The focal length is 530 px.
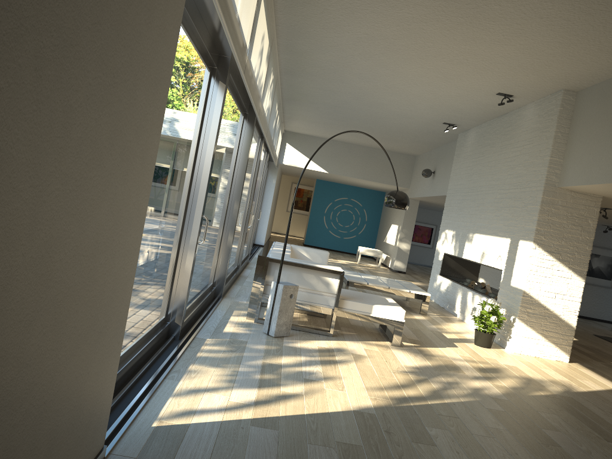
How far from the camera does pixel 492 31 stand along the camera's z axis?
188 inches

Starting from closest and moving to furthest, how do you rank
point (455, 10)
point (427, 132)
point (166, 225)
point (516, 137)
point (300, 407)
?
point (300, 407), point (166, 225), point (455, 10), point (516, 137), point (427, 132)

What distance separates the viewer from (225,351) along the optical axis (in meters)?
4.00

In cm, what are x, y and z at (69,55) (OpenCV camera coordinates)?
(-55, -39, 123)

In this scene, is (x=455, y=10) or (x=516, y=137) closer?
(x=455, y=10)

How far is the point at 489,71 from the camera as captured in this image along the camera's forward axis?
587 centimetres

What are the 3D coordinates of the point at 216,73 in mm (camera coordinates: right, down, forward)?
(-685, -1146, 4063)

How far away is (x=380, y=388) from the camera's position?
3833 millimetres

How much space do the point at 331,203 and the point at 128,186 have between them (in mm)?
15348

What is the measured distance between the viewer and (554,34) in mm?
4578

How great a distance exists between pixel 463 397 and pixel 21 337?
347cm

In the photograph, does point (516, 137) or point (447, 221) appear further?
point (447, 221)

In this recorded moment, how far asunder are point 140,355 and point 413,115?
6.73 metres

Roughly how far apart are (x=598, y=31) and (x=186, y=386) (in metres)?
4.19

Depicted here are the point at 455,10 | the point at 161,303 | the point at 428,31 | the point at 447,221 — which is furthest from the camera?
the point at 447,221

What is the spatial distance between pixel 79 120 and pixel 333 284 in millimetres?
4039

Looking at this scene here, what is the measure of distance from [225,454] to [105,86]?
1.73 meters

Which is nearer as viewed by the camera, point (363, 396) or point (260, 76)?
point (363, 396)

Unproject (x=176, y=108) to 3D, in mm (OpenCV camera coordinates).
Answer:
(-789, -693, 3216)

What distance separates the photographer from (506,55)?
17.4 feet

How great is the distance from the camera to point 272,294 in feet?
15.6

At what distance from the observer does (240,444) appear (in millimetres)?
2543

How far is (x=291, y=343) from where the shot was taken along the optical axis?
15.1 ft
